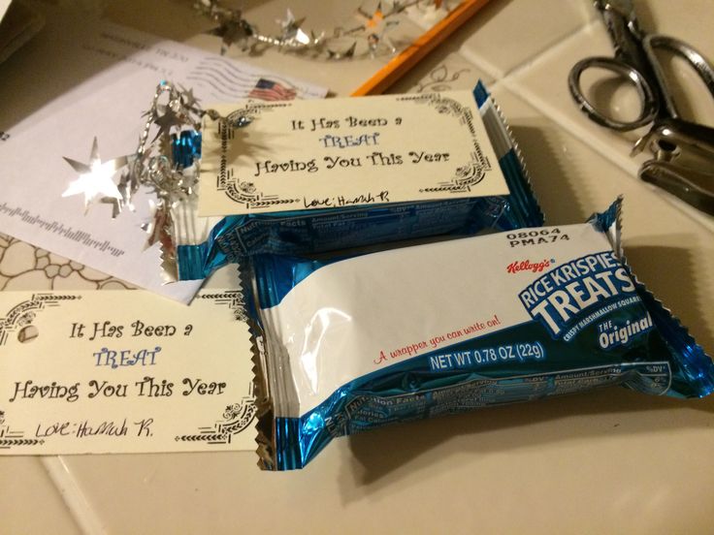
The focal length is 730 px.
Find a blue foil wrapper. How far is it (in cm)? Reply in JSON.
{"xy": [372, 216], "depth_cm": 20.6}
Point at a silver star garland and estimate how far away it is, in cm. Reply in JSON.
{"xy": [148, 169], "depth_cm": 20.8}
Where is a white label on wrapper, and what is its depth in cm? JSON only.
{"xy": [435, 299], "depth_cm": 19.1}
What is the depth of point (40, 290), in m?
0.21
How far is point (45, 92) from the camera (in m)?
0.24
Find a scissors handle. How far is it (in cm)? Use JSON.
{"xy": [623, 73], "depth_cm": 24.5}
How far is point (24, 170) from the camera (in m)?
0.23
